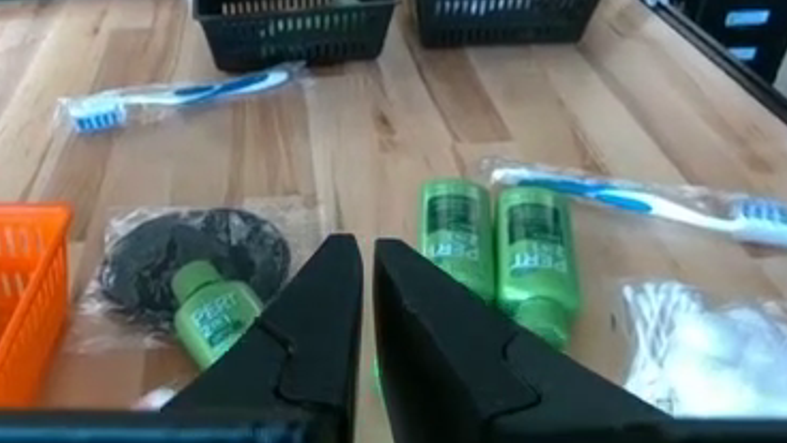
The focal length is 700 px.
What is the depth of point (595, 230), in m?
0.379
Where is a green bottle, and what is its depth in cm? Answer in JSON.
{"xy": [537, 262], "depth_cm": 32.9}
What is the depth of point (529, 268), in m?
0.328
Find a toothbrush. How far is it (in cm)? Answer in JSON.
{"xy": [99, 112], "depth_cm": 47.9}
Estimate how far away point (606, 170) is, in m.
0.423
